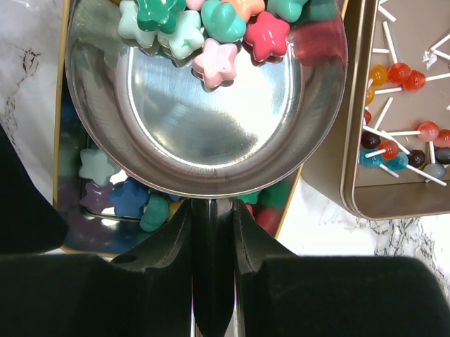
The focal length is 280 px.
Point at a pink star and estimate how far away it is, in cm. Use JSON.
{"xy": [214, 63], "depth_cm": 13.4}
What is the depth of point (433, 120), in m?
0.212
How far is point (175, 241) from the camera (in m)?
0.090
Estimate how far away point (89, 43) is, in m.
0.122
